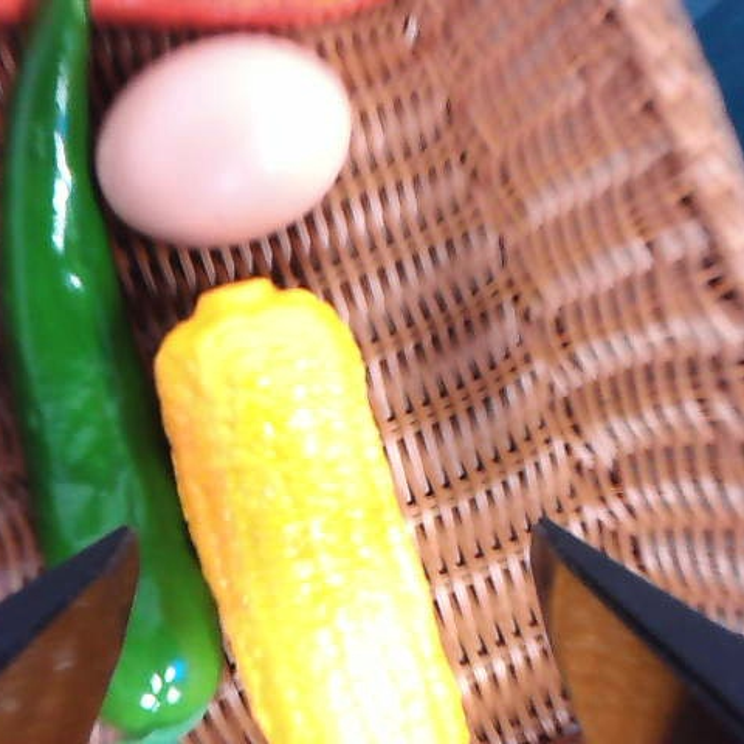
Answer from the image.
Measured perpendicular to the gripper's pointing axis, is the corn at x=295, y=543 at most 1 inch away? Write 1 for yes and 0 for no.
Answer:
1
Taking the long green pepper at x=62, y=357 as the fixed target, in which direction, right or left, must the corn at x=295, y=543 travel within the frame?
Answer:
left
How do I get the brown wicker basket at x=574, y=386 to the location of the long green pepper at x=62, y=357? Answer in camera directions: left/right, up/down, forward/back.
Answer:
left 5.0 inches, then up 0.3 inches, then back 1.7 inches
